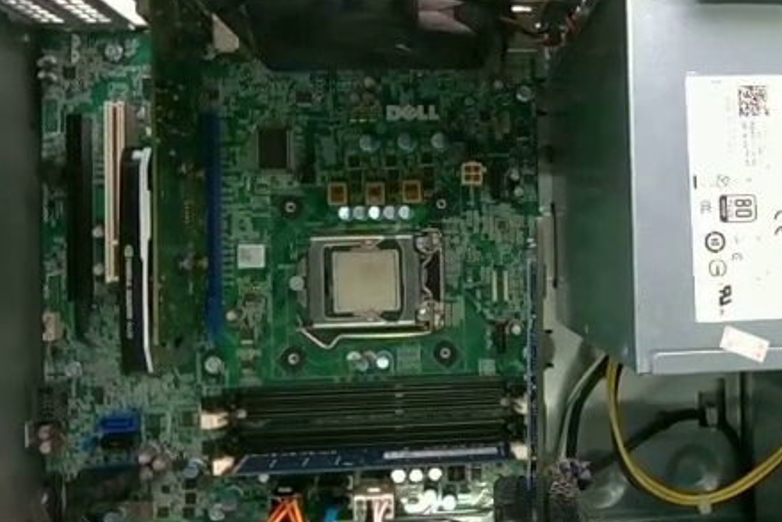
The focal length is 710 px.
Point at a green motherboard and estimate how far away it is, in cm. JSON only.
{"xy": [339, 218], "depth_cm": 35.3}
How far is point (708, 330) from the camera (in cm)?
22.2
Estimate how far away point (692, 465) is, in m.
0.376
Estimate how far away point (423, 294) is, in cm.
35.3
